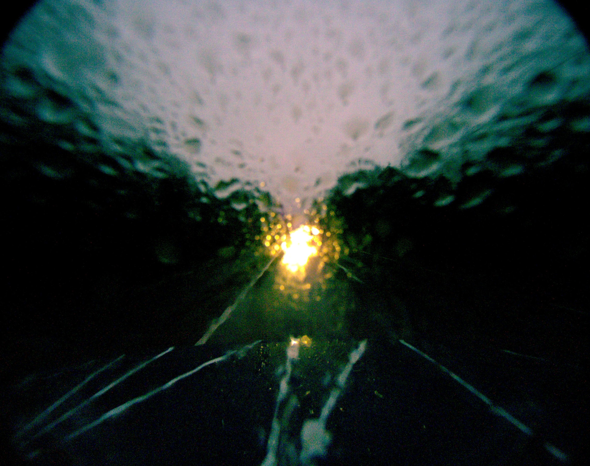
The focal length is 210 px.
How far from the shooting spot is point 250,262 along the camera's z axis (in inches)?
527

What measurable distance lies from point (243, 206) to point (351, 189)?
974 inches

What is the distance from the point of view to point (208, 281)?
27.4ft

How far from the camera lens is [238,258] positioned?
53.2ft

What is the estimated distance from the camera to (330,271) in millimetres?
9090

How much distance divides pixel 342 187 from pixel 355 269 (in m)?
48.6

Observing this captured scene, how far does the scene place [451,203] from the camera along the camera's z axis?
1610cm

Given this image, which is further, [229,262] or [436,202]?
[436,202]

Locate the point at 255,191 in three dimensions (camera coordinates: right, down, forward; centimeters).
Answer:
(-1103, -1165, 5584)

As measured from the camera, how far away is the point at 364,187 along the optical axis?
140 feet

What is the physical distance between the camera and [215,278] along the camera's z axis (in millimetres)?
8847

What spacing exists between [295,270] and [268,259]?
16.1 ft

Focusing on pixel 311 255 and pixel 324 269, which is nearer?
pixel 324 269

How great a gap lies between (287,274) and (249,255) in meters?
10.5

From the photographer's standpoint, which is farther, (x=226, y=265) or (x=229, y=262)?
(x=229, y=262)

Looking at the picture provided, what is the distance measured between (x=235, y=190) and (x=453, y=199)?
27.5 meters

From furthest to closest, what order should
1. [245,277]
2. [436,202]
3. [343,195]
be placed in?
1. [343,195]
2. [436,202]
3. [245,277]

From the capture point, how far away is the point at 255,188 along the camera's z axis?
56196 millimetres

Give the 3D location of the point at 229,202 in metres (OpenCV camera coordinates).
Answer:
(-8.69, -4.33, 27.16)

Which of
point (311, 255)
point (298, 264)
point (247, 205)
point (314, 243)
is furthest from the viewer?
point (314, 243)

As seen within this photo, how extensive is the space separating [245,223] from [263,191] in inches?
802

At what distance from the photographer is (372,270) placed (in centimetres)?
914

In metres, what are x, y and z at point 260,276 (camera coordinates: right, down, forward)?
(-1.39, 1.61, 8.05)
